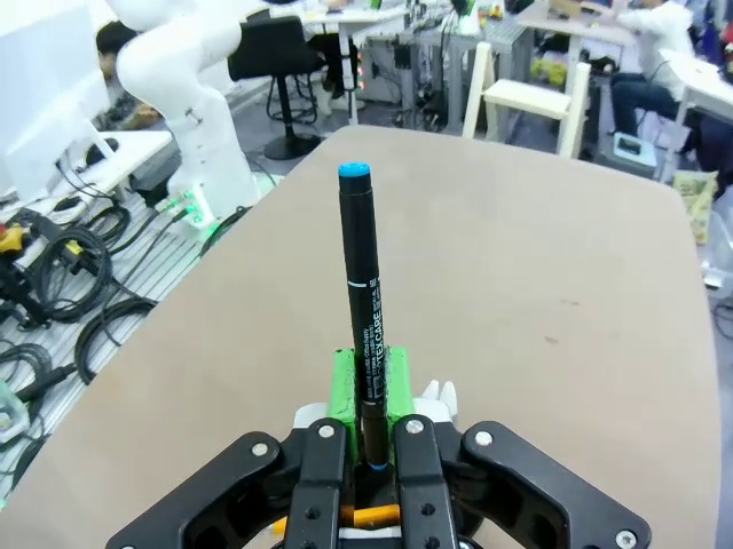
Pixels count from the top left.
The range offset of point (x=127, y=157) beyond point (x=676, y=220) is 0.4 m.
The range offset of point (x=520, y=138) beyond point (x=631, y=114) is 0.5 m.
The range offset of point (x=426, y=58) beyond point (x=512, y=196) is 1.8 m.
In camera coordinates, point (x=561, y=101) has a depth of 1.2 m.
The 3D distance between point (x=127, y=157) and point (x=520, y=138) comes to 2.3 m.
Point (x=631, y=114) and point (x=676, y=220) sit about 2.0 m from each other.
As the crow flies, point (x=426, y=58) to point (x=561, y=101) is 1.3 m.
